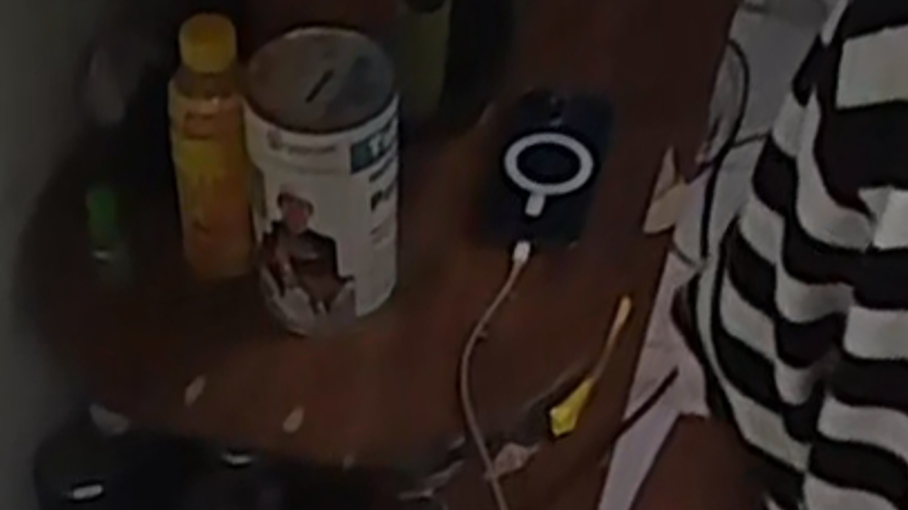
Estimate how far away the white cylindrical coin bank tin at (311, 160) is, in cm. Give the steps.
Edges: (315, 26), (333, 327)
Real size ≈ 17.6 cm
Apparent size = √((333 - 315)² + (327 - 26)²) = 302 px
Focal length ≈ 1530 px
Distance = focal length · real size / apparent size = 1530 · 17.6 / 302 = 89.2 cm
